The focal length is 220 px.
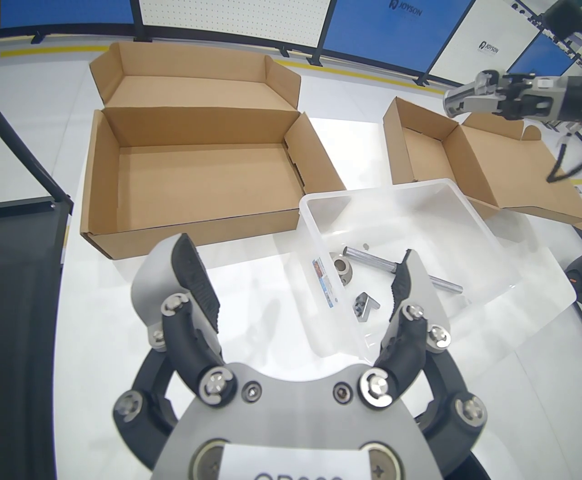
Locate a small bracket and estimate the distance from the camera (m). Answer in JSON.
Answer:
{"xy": [366, 306], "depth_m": 0.296}

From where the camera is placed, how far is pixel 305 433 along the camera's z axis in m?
0.053

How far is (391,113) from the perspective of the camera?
541 mm

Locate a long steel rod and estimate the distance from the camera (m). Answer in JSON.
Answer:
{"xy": [373, 261], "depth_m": 0.352}

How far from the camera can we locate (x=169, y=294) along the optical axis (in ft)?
0.274

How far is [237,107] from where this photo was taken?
13.84 inches

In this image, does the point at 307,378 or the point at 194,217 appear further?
the point at 194,217

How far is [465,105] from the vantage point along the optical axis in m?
0.305

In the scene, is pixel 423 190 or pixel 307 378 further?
pixel 423 190

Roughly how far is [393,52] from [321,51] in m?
0.710

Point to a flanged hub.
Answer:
[342, 267]

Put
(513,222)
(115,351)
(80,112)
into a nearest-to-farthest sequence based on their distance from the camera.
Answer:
(115,351)
(513,222)
(80,112)

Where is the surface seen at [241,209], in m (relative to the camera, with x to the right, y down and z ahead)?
(-0.072, -0.051, 0.347)

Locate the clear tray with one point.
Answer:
(473,217)

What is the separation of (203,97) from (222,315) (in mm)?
389

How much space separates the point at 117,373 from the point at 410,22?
273.7 cm

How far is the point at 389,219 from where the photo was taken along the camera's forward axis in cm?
41.3

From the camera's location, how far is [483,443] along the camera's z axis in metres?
0.281

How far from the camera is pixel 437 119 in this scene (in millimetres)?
558

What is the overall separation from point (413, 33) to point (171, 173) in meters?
2.557

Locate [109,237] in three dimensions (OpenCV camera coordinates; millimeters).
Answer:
(-193, -5, 230)
